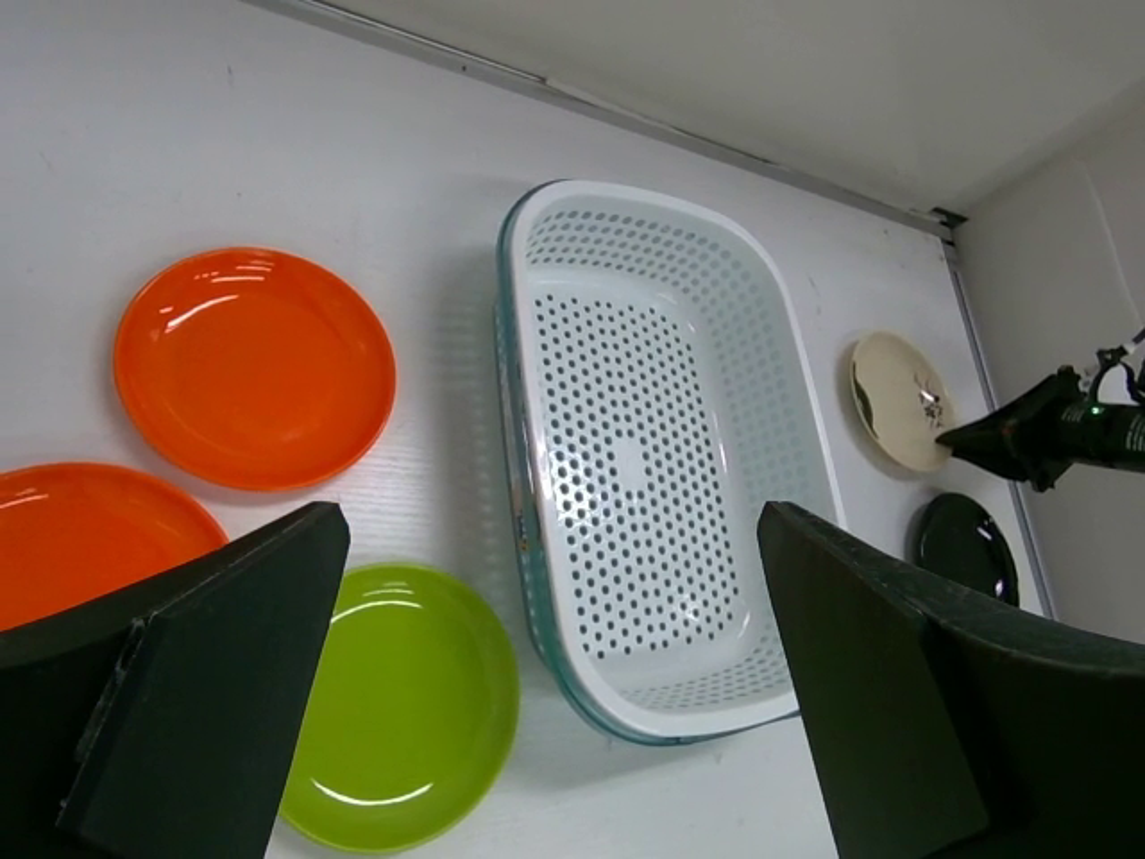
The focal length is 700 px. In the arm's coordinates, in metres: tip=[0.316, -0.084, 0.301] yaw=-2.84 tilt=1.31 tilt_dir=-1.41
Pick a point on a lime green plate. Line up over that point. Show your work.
Lime green plate: at (415, 697)
Spot straight below the gripper: (318, 641)
Error right in the image ≈ 0.057 m
Error up in the image ≈ -0.027 m
Image right, in the arm's axes = (cos(yaw), sin(yaw)) = (cos(-2.84), sin(-2.84)) = (-0.955, -0.297)
Image up, in the arm's axes = (-sin(yaw), cos(yaw)) = (0.297, -0.955)
Move = error right × image right + error up × image up = 0.057 × (-0.955, -0.297) + (-0.027) × (0.297, -0.955) = (-0.062, 0.009) m
New position = tip + move = (0.316, -0.084) + (-0.062, 0.009) = (0.254, -0.075) m
Length of the move = √((-0.062)² + 0.009²) = 0.063 m
Lined up before moving (within 0.02 m)? 0.063 ≥ 0.02, so no
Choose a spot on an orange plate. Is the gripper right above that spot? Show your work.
Orange plate: at (256, 371)
Spot straight below the gripper: (318, 641)
Error right in the image ≈ -0.055 m
Error up in the image ≈ 0.150 m
Image right, in the arm's axes = (cos(yaw), sin(yaw)) = (cos(-2.84), sin(-2.84)) = (-0.955, -0.297)
Image up, in the arm's axes = (-sin(yaw), cos(yaw)) = (0.297, -0.955)
Move = error right × image right + error up × image up = -0.055 × (-0.955, -0.297) + 0.150 × (0.297, -0.955) = (0.097, -0.127) m
New position = tip + move = (0.316, -0.084) + (0.097, -0.127) = (0.413, -0.211) m
Length of the move = √(0.097² + (-0.127)²) = 0.160 m
Lined up (within 0.02 m)? 0.160 ≥ 0.02, so no
